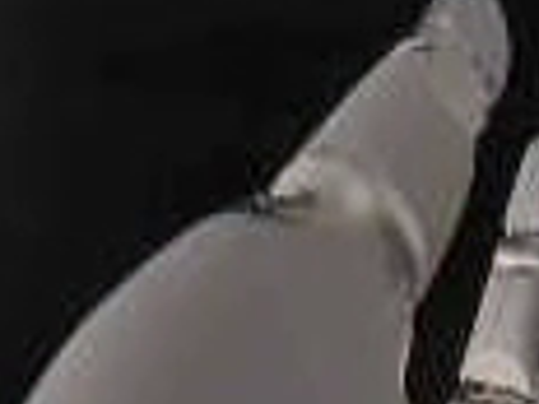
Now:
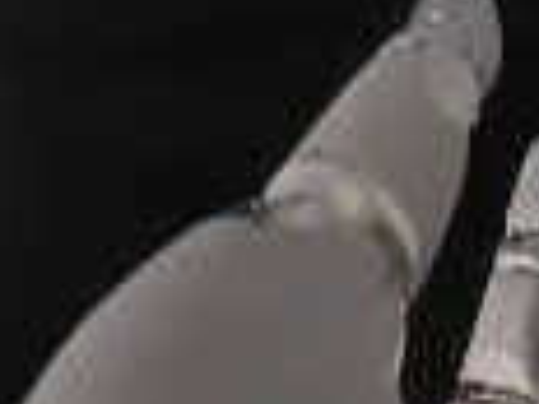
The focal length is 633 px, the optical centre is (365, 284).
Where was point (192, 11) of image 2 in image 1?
[220, 21]
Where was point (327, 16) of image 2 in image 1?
[358, 30]
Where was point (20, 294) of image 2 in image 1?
[49, 303]
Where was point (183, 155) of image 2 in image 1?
[214, 167]
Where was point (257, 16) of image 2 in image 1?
[287, 28]
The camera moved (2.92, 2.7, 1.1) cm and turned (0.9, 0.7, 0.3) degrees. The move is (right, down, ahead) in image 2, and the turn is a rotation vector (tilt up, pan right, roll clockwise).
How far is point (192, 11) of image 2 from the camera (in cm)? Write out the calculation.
Match in image 1: (220, 21)
Lens distortion: too large to triangulate
Depth by eye ≈ 88.4 cm
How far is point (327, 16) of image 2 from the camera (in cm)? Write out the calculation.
Match in image 1: (358, 30)
Lens distortion: too large to triangulate
Depth by eye ≈ 79.7 cm
